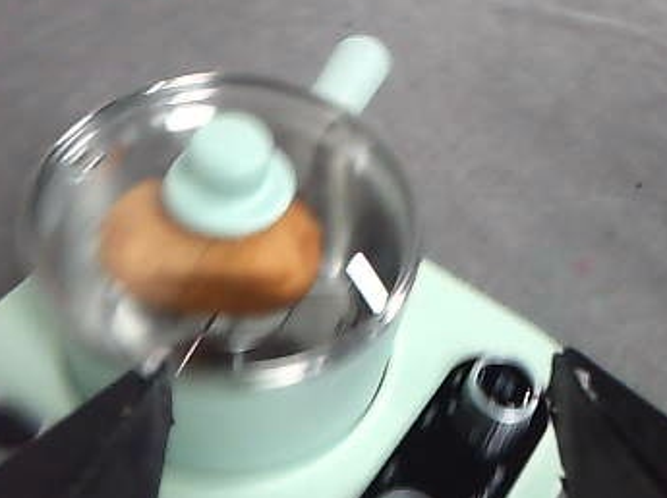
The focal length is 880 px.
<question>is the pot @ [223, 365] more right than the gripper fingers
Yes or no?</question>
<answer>no</answer>
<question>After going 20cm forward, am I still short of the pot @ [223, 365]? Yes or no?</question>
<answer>no</answer>
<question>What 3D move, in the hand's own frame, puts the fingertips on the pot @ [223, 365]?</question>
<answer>left by 5.0cm / down by 10.3cm / forward by 16.2cm</answer>
